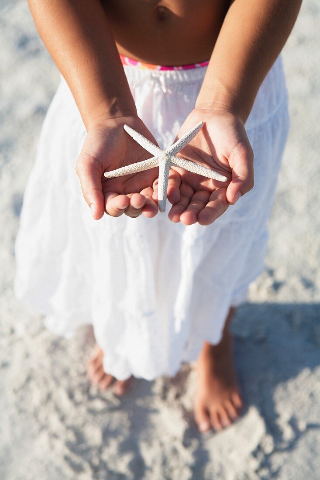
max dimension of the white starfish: 12 cm
